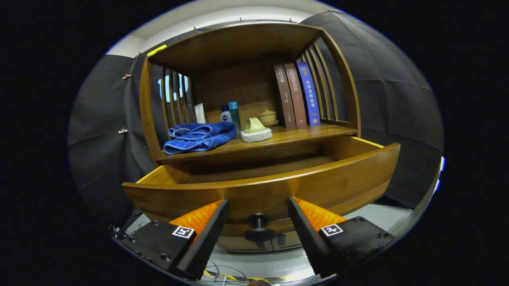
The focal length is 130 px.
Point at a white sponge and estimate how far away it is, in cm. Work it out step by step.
Position in the image: (262, 135)
Edges: (240, 136), (271, 134)
Span in pixels = √((271 − 240)² + (136 − 134)²) = 31 px
Real span ≈ 7.3 cm
Distance from the camera = focal length × real span / span in pixels = 130 × 7.3 / 31 = 30.6 cm
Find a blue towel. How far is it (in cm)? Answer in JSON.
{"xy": [197, 136], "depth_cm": 30.9}
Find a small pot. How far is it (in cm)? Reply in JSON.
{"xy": [265, 116], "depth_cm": 48.0}
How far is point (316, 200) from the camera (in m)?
0.154
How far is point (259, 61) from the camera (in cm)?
48.2
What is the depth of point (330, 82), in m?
0.300
